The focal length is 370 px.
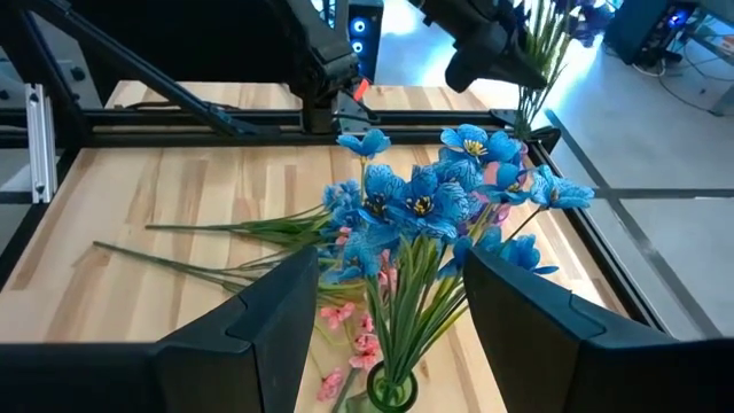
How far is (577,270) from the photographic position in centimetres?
50.0

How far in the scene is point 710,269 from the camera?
5.288 ft

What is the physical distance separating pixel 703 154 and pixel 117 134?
287.8 centimetres

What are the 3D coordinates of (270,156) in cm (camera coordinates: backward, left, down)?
(-58.2, 14.9, -7.1)

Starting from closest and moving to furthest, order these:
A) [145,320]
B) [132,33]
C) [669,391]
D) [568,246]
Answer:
[669,391] < [145,320] < [568,246] < [132,33]

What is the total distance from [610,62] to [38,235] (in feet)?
11.593

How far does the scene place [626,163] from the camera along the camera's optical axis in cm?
204.6

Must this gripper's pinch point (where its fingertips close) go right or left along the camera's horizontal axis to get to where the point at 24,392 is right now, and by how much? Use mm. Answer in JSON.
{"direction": "left", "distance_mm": 43}

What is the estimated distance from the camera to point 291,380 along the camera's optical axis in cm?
7.9

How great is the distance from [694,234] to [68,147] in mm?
2332

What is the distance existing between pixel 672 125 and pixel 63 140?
3.039 m

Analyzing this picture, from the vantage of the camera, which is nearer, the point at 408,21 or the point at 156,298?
the point at 156,298

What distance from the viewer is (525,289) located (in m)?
0.077

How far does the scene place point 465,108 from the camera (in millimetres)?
717

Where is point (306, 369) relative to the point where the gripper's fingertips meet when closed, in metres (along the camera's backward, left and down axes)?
(-0.269, 0.070, 0.153)

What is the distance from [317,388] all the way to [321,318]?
0.073 metres

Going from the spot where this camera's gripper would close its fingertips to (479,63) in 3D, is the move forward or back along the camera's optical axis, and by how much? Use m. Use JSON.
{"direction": "forward", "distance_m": 0.235}

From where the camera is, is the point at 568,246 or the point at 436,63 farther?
the point at 436,63

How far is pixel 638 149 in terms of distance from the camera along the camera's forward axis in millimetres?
2137

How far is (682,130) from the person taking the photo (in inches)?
91.49

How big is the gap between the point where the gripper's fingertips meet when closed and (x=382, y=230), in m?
0.049

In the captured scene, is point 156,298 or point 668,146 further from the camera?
point 668,146

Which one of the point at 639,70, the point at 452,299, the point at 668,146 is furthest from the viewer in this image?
the point at 639,70

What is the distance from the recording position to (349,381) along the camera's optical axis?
0.374 m

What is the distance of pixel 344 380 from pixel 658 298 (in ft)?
5.430

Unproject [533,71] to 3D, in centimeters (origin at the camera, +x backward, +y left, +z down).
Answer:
(-39.3, -17.9, -13.8)

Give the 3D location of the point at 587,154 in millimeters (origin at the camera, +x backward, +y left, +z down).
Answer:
(-2069, -1244, -266)
